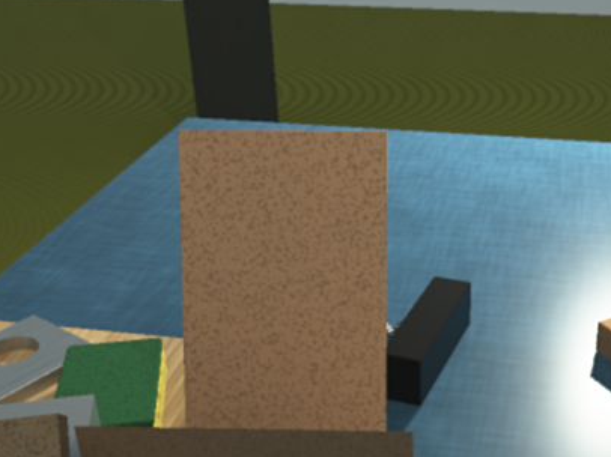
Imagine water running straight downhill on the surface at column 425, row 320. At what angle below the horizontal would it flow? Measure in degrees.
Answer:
0°
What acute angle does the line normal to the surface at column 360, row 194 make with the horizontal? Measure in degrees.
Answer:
22°
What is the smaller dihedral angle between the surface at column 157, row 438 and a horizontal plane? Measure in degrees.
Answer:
90°
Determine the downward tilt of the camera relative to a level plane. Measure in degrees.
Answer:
25°
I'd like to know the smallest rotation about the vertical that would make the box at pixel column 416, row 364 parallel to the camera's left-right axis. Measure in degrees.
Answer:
65°
